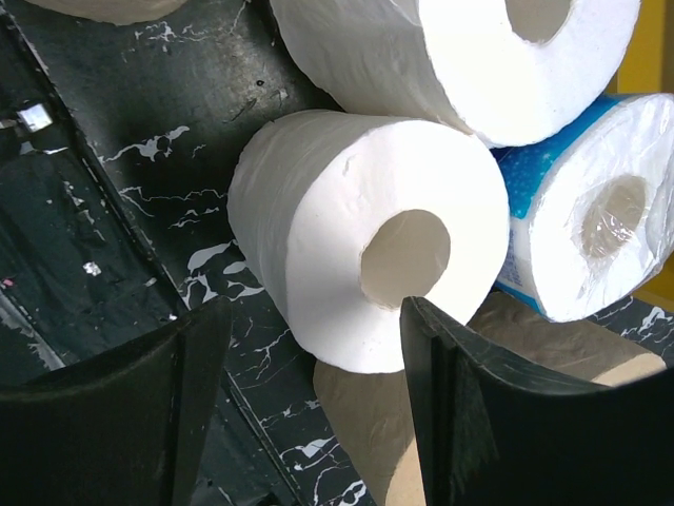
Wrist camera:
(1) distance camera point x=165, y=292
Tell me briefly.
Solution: Approximately 233 millimetres.
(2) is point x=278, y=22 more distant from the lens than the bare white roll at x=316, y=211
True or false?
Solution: True.
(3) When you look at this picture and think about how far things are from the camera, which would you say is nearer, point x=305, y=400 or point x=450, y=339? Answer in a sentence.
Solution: That's point x=450, y=339.
